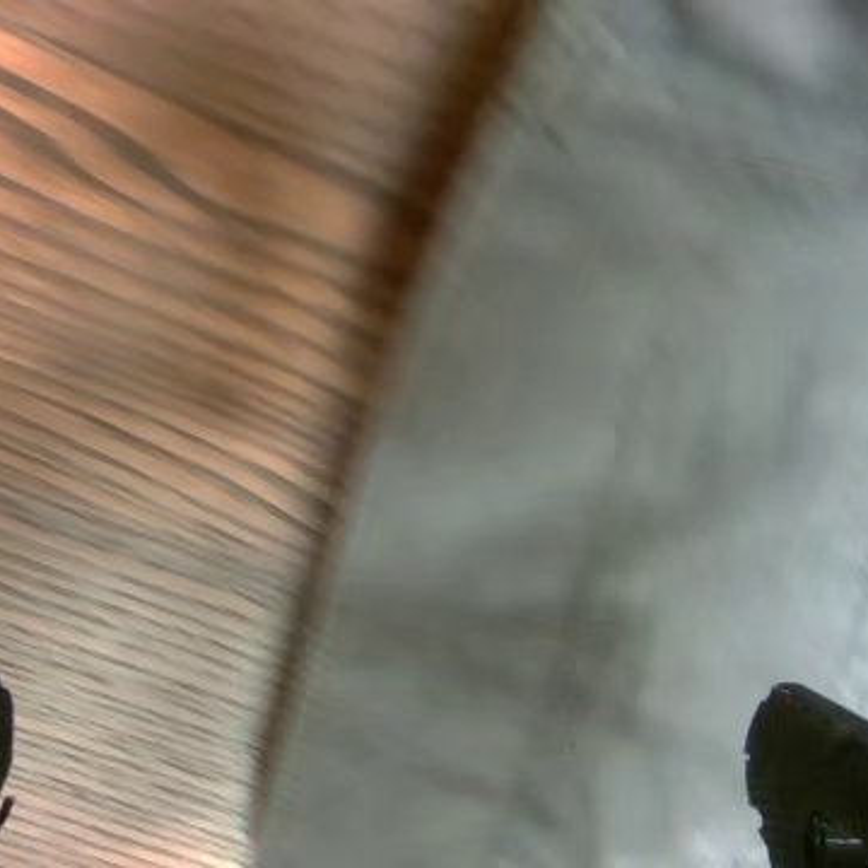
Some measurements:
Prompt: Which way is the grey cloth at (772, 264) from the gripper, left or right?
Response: right

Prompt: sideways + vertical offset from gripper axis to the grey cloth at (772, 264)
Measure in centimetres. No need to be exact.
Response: right 7 cm, up 4 cm

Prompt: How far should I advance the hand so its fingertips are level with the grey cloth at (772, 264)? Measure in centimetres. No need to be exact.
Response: about 7 cm

